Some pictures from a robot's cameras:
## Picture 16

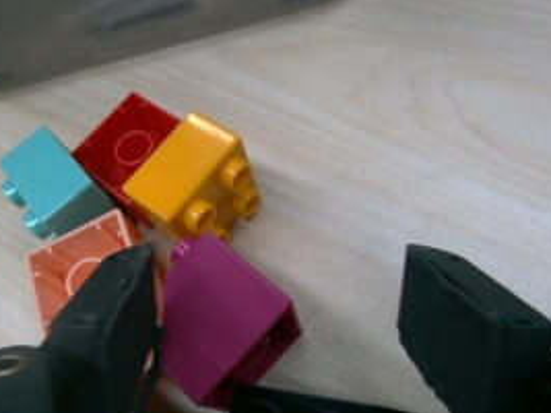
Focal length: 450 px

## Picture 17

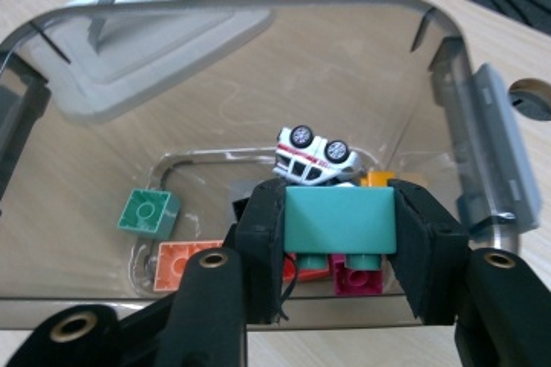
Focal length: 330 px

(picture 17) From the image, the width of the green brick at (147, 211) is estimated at 3.6 centimetres.
